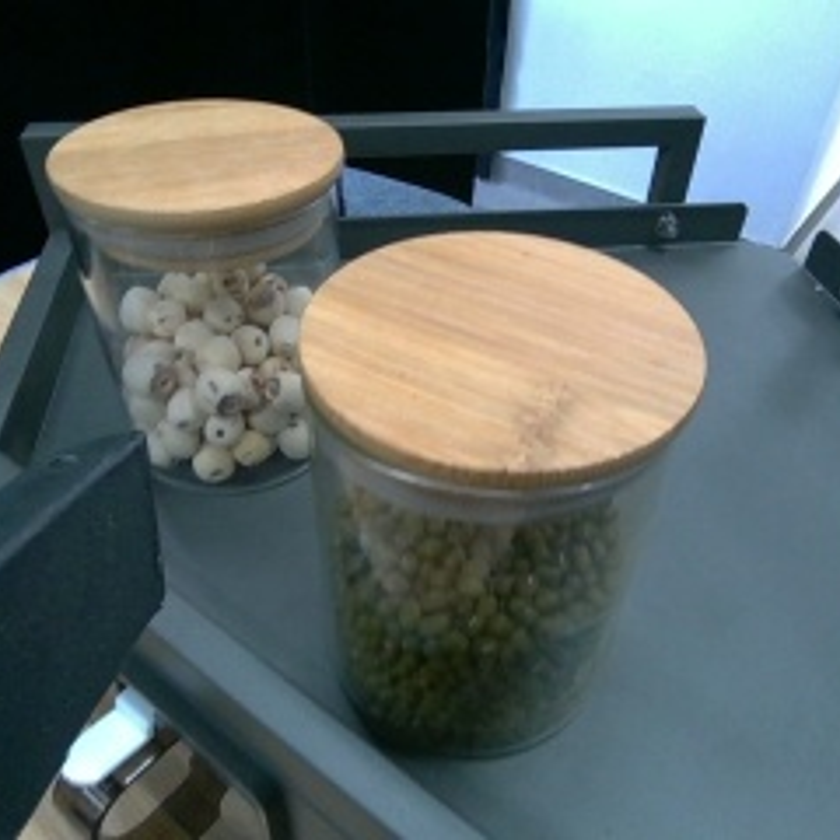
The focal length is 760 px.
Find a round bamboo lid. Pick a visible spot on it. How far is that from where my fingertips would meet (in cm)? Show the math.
Where the fingertips would meet: at (495, 463), depth ≈ 11.2 cm
Round bamboo lid: at (502, 358), depth ≈ 12.0 cm
Ahead = object depth - fingertip depth = 12.0 - 11.2 = 0.8 cm
Right of the fingertips ≈ 0.2 cm
Down from the fingertips ≈ -1.6 cm
Total distance = √(ahead² + right² + down²) = √(0.8² + 0.2² + (-1.6)²) = 1.8 cm
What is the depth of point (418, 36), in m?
1.316
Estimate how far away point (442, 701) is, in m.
0.145
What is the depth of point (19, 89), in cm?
111.9
